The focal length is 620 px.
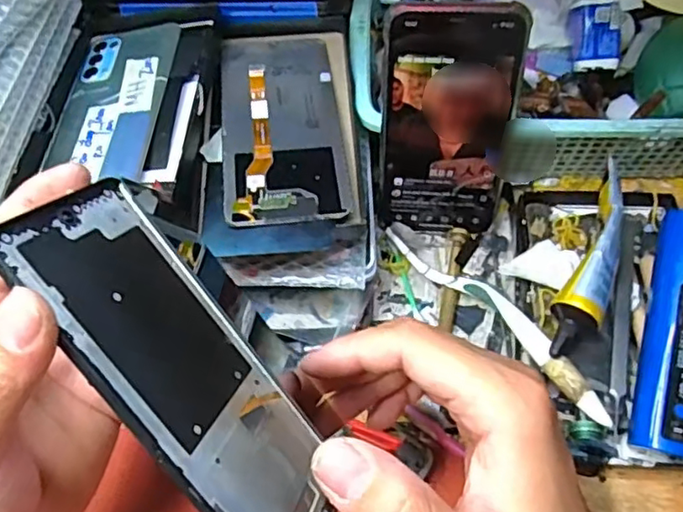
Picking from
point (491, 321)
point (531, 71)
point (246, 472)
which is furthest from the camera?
point (531, 71)

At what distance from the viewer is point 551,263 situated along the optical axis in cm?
37.8

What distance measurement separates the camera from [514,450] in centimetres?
21.0

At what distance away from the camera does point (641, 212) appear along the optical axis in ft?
1.358

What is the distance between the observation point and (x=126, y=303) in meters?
0.223

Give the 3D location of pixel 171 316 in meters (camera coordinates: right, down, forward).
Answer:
(-0.066, 0.024, 0.237)

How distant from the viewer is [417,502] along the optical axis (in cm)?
18.3

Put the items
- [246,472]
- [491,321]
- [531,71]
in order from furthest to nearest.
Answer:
[531,71]
[491,321]
[246,472]

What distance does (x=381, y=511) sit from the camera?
0.182 meters

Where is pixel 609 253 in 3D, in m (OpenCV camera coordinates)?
(0.150, -0.002, 0.349)

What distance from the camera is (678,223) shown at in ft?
1.146

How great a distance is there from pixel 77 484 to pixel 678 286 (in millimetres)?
307

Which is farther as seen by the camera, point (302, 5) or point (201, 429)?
point (302, 5)

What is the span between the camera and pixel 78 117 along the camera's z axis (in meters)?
0.382

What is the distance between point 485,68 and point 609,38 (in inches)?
5.25

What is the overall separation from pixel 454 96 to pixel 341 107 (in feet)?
0.246

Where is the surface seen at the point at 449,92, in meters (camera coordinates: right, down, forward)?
(0.061, -0.092, 0.351)

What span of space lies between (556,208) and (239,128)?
21.9 centimetres

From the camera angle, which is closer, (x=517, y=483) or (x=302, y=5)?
(x=517, y=483)

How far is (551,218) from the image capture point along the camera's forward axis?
0.420m

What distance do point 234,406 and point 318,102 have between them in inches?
8.72

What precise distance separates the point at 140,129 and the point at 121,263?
16.4 cm
